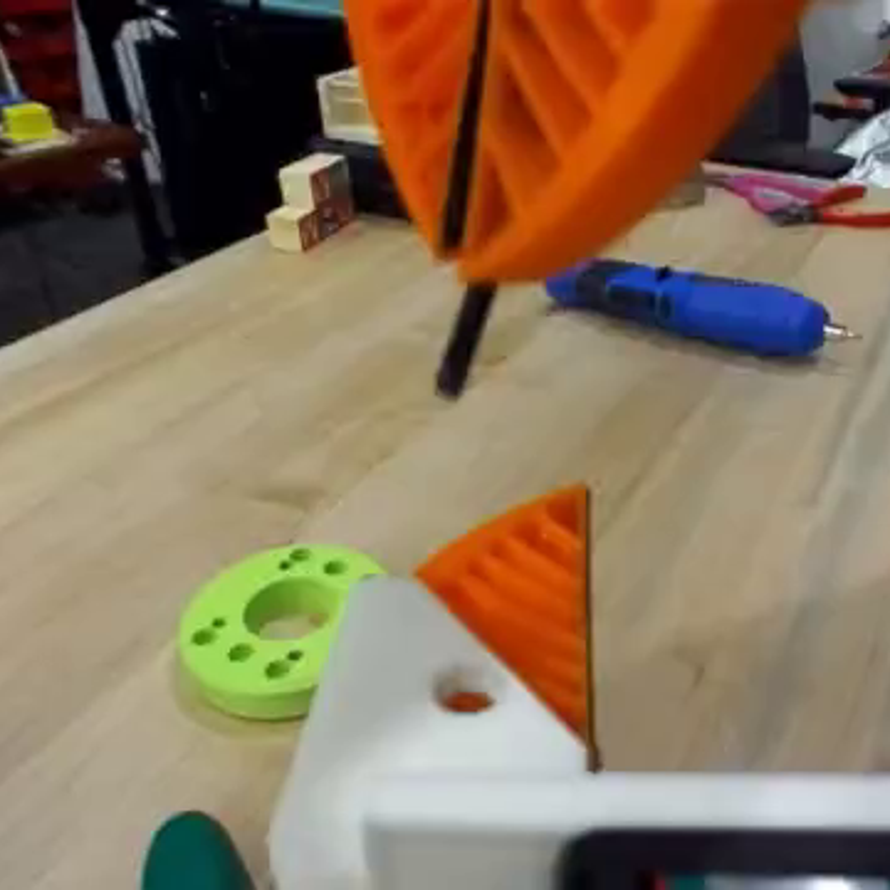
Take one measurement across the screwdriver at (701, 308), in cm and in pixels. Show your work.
Real size ≈ 4.2 cm
Edge pixels: (697, 337), (707, 276)
Size in the image = √((707 − 697)² + (337 − 276)²) = 62 px
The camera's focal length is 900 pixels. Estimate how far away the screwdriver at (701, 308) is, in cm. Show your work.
Distance from the camera = focal length × real size / size in the image = 900 × 4.2 / 62 = 61.0 cm
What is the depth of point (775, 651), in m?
0.386
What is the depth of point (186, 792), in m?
0.326
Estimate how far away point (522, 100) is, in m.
0.120
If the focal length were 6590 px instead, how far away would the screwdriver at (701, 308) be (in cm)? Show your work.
Distance from the camera = focal length × real size / size in the image = 6590 × 4.2 / 62 = 446.4 cm
